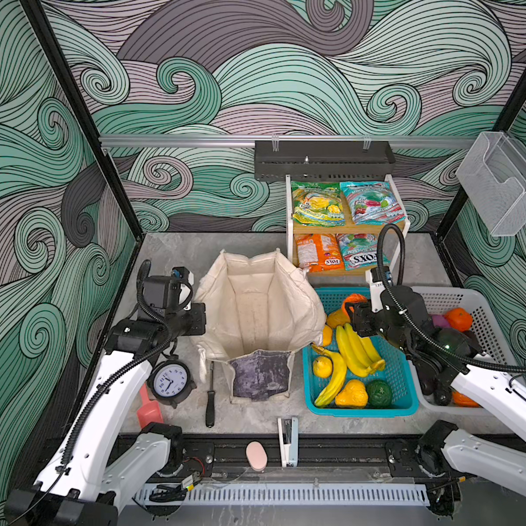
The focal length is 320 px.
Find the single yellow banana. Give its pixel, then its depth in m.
(339, 371), 0.832 m
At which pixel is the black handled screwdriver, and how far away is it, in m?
(211, 395), 0.842 m
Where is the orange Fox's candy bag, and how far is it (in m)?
(318, 253), 0.925 m
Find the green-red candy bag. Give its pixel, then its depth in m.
(369, 202), 0.789 m
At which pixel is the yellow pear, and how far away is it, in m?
(355, 396), 0.790 m
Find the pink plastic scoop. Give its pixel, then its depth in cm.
(149, 412), 81.7 cm
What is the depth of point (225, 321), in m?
0.951
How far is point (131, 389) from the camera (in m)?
0.470
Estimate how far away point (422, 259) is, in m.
1.161
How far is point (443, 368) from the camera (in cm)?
50.3
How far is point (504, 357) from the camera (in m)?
0.824
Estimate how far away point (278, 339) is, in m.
0.916
